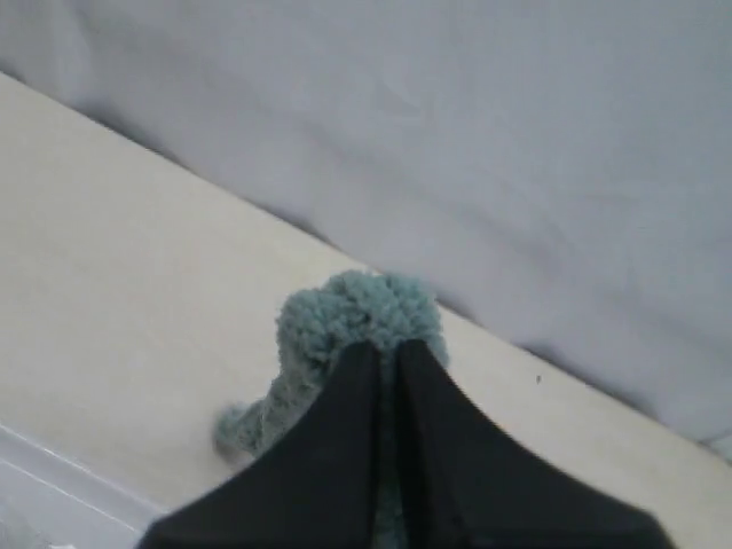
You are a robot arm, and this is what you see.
Can you tell how far pixel (203, 22) is from the camera?
About 43.9 cm

Please estimate how far pixel (205, 59) lies from pixel (203, 22).
About 3.5 cm

Depth to pixel (186, 188), please.
About 58.0 cm

Depth-wise, how much farther is pixel (243, 462) than pixel (53, 507)?
About 6.3 cm

Is pixel (157, 181) in front of pixel (205, 59), as seen from the camera?
No

Quick one: depth of pixel (399, 101)?
About 43.0 cm

Estimate the real-world distance between pixel (53, 507) and pixel (399, 101).
About 37.8 cm

